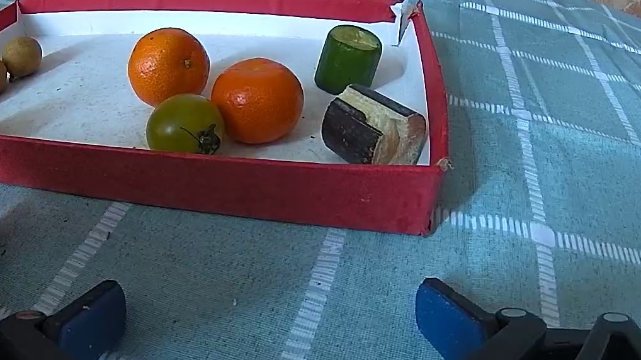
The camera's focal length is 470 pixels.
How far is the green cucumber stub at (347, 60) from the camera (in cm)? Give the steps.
Real size ≈ 3.2 cm
Edge pixels: (322, 52), (375, 70)
Size in the image = √((375 − 322)² + (70 − 52)²) = 56 px
Distance = focal length × real size / size in the image = 470 × 3.2 / 56 = 26.9 cm
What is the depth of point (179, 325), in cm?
15.0
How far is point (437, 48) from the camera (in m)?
0.330
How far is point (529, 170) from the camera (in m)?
0.215
